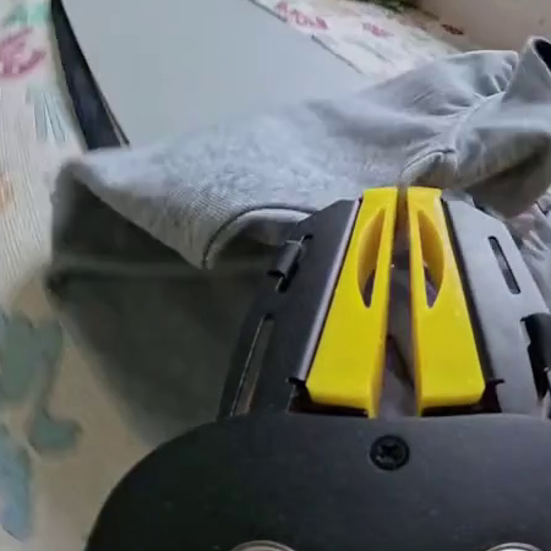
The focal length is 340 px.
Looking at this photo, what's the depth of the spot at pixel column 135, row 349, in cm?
Close to 24.9 cm.

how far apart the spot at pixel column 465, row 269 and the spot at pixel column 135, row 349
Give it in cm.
23.4 cm or so.

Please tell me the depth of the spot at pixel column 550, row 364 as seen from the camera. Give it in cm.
I'd say 5.7 cm.

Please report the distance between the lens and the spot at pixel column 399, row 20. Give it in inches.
Depth: 40.3 in.

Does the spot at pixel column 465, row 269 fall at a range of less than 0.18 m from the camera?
Yes.

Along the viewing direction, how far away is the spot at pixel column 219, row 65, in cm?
47.0 cm or so.

